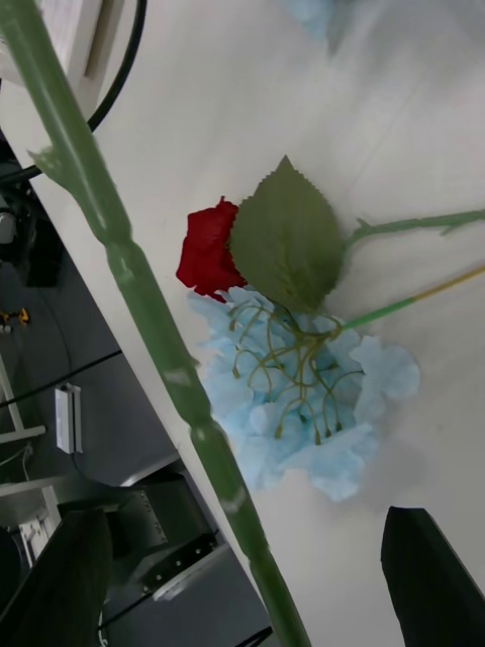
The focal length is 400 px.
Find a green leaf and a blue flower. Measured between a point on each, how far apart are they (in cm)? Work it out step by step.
Green leaf: pixel (288, 241), depth ≈ 28.5 cm
Blue flower: pixel (277, 391), depth ≈ 26.4 cm
Gap across the image ≈ 10.5 cm
Depth gap = 28.5 − 26.4 = 2.1 cm
Straight-line distance = √(gap across the image² + depth gap²) = √(10.5² + 2.1²) = 10.7 cm
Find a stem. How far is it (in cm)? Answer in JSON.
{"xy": [452, 220], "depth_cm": 23.7}
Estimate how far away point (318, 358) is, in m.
0.286
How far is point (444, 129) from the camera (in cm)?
23.8
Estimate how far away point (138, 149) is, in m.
0.477
